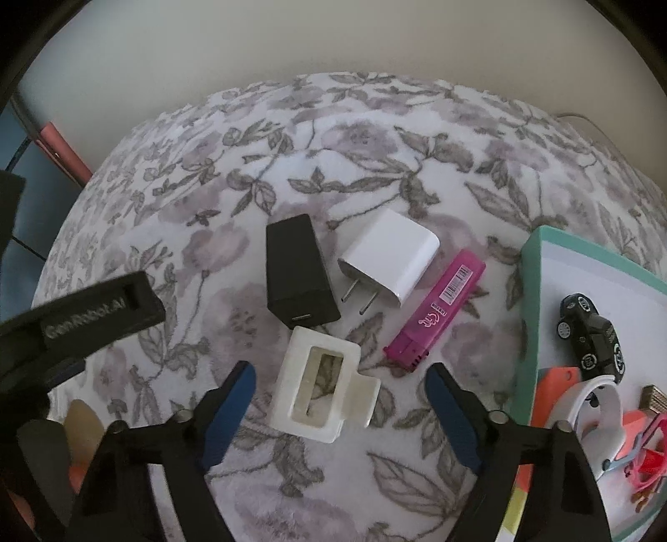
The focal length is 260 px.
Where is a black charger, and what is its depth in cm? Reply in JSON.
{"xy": [298, 277], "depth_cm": 11.9}
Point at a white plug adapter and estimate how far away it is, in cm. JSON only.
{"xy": [389, 259], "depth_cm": 13.2}
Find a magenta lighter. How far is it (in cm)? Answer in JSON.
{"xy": [438, 311], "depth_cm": 13.3}
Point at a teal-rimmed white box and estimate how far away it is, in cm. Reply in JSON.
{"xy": [530, 316], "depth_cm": 11.5}
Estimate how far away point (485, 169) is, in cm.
17.0
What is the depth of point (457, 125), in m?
0.20
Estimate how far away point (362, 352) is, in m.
0.14
